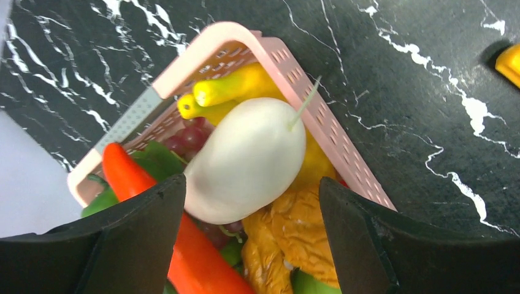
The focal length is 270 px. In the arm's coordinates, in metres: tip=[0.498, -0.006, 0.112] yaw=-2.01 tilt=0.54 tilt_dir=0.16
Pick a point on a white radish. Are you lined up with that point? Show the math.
White radish: pixel (245, 159)
Going straight down, the gripper lands at: (251, 181)
Error right in the picture ≈ 0.003 m
Error up in the picture ≈ 0.020 m
Picture right, in the arm's axes = (cos(yaw), sin(yaw)) = (cos(-2.01), sin(-2.01)) = (-0.425, -0.905)
Picture up, in the arm's axes = (-sin(yaw), cos(yaw)) = (0.905, -0.425)
Move = error right · picture right + error up · picture up = 0.003 · (-0.425, -0.905) + 0.020 · (0.905, -0.425) = (0.017, -0.011) m
Target = tip + move = (0.498, -0.006) + (0.017, -0.011) = (0.515, -0.017) m
Distance to move = √(0.017² + (-0.011)²) = 0.02025 m
Lined up (within 0.02 m)? 0.02025 ≥ 0.02, so no
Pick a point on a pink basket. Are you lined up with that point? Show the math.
Pink basket: pixel (214, 37)
Going straight down, the gripper lands at: (251, 181)
Error right in the picture ≈ -0.020 m
Error up in the picture ≈ 0.075 m
Picture right, in the arm's axes = (cos(yaw), sin(yaw)) = (cos(-2.01), sin(-2.01)) = (-0.425, -0.905)
Picture up, in the arm's axes = (-sin(yaw), cos(yaw)) = (0.905, -0.425)
Move = error right · picture right + error up · picture up = -0.020 · (-0.425, -0.905) + 0.075 · (0.905, -0.425) = (0.076, -0.014) m
Target = tip + move = (0.498, -0.006) + (0.076, -0.014) = (0.574, -0.020) m
Distance to move = √(0.076² + (-0.014)²) = 0.077 m
Lined up (within 0.02 m)? 0.077 ≥ 0.02, so no
